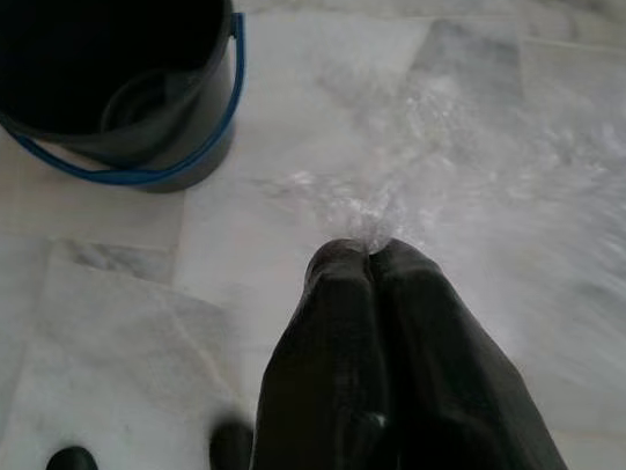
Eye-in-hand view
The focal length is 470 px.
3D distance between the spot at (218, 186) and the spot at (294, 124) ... 0.15 m
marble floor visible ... yes
